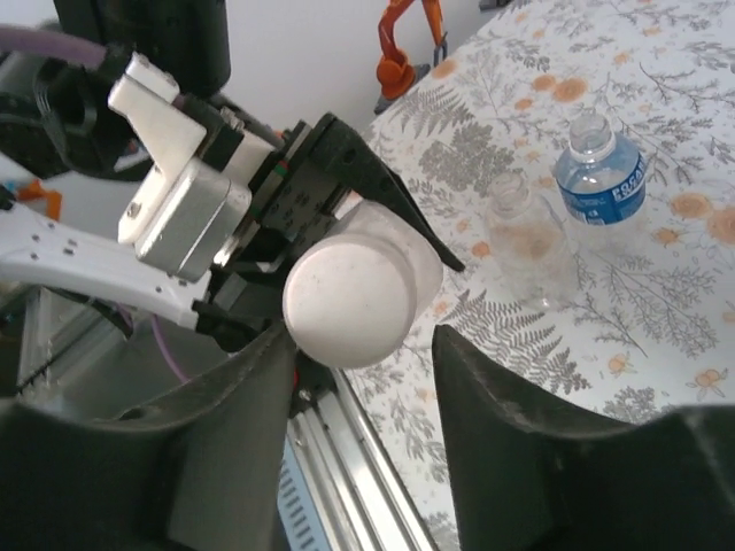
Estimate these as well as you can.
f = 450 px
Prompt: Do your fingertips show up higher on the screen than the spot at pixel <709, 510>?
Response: yes

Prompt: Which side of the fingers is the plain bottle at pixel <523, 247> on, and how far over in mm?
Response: right 125

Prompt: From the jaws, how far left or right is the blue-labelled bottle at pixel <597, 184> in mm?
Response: right 175

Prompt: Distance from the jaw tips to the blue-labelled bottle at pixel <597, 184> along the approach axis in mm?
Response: 193

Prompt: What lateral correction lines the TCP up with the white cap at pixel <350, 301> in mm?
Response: left 4

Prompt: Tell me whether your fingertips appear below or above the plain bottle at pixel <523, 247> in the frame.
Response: below

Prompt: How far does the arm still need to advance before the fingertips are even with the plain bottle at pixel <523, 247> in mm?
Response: 172

